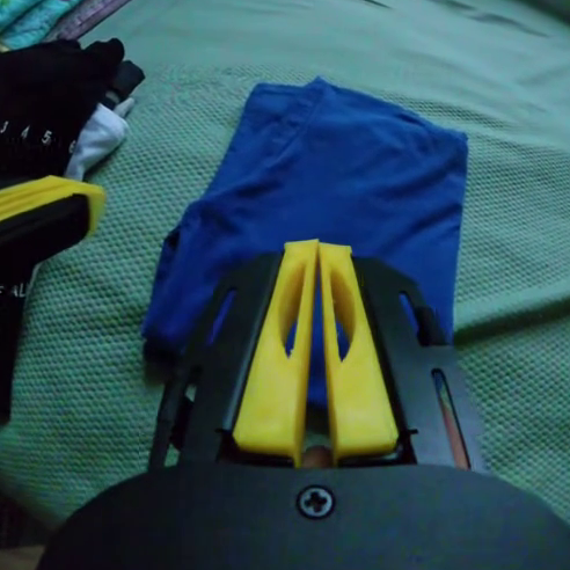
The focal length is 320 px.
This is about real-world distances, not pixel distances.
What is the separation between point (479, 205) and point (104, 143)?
1.441 ft

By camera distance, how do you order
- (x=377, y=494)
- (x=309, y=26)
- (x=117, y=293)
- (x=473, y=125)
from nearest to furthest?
1. (x=377, y=494)
2. (x=117, y=293)
3. (x=473, y=125)
4. (x=309, y=26)

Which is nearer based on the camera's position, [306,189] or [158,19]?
[306,189]

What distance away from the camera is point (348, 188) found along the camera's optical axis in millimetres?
309

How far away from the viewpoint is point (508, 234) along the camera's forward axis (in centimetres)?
31.2

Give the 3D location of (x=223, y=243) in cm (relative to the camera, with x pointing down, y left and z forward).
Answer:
(-3.5, 5.5, 27.9)

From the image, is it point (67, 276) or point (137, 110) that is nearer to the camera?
point (67, 276)

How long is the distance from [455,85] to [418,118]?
167mm

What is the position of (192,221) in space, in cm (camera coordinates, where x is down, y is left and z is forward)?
(-5.4, 8.1, 27.4)

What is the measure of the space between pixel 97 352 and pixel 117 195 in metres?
0.17

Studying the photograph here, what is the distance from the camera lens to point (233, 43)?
436mm

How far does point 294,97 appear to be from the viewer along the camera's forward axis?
1.095ft

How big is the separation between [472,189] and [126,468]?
465mm

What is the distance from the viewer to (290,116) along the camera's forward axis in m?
0.32

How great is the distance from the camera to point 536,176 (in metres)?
0.34

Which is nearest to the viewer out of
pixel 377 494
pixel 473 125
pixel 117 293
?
pixel 377 494

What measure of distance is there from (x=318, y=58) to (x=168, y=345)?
444 millimetres

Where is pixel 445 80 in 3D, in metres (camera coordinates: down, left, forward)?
(-0.327, -0.250, 0.408)

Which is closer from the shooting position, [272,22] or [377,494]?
[377,494]

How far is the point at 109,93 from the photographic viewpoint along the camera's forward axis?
333 mm

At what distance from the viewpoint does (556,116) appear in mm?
398

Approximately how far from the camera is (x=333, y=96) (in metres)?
0.34

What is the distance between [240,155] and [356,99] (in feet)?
0.54
